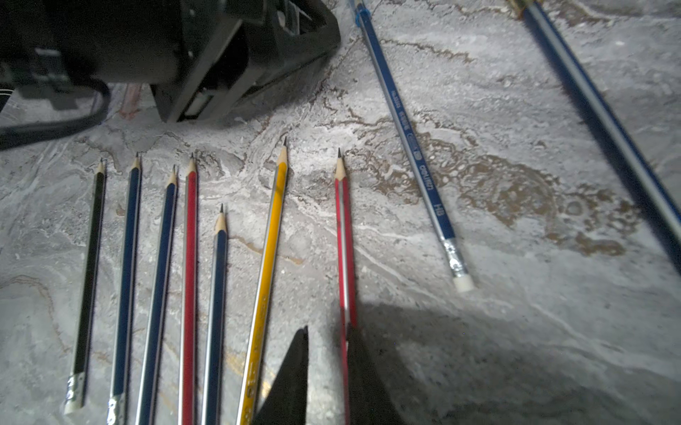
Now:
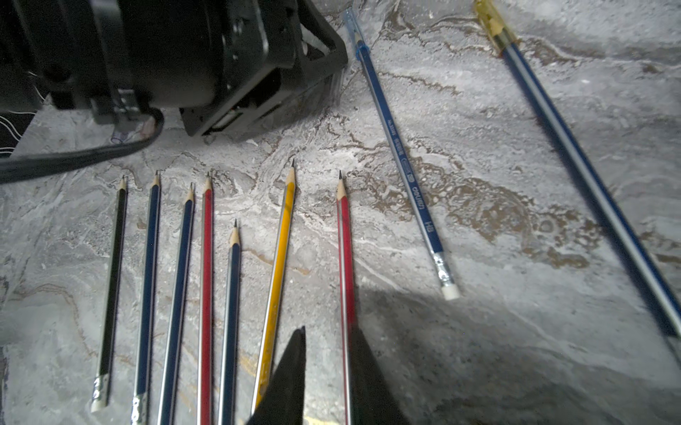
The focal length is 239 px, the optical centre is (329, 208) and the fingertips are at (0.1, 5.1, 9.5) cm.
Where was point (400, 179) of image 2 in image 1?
[405, 157]
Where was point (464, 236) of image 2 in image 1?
[479, 220]
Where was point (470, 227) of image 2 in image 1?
[486, 210]
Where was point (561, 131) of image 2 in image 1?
[593, 99]
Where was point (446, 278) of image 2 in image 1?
[458, 267]
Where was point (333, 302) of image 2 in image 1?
[329, 295]
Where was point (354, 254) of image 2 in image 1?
[353, 241]
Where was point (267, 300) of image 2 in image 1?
[256, 292]
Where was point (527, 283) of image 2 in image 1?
[552, 272]
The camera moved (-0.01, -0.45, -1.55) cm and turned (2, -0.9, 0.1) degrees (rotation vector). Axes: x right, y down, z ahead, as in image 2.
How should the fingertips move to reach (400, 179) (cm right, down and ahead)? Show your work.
Match in image 1: (405, 157)
Lens distortion: small, but non-square pixels can throw off triangulation
Depth by eye ≈ 14.2 cm
Right of the camera = (x - centre x) * depth / focal length = (400 - 329) * 14.2 / 239 = 4.2 cm
Down from the camera = (y - centre y) * depth / focal length = (179 - 208) * 14.2 / 239 = -1.7 cm
Offset = (right, down, depth) - fingertips = (4.2, -1.7, 14.2) - (0.1, 5.1, 9.5) = (4.1, -6.8, 4.7) cm
Would closing now pinch that exact spot? no
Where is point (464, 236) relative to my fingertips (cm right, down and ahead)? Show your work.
Match in image 1: (479, 220)
Lens distortion: small
With the camera's turn undone = (479, 220) rotated by (-2, 0.9, -0.1) degrees = (485, 228)
Parallax in x = 485 - 464 = 21 px
Pixels from centre = 485 - 329 = 156 px
Depth = (focal length * move right - pixels from centre * move ahead) / parallax = (239 * (-0.01) - 156 * (-1.55)) / 21 = (-2.39 - (-241.8)) / 21 = 239.41 / 21 = 11.4 cm
Right of the camera = (x - centre x) * depth / focal length = (464 - 329) * 11.4 / 239 = 6.4 cm
Down from the camera = (y - centre y) * depth / focal length = (236 - 208) * 11.4 / 239 = 1.3 cm
Offset = (right, down, depth) - fingertips = (6.4, 1.3, 11.4) - (0.1, 5.1, 9.5) = (6.3, -3.8, 1.9) cm
Would closing now pinch that exact spot? no
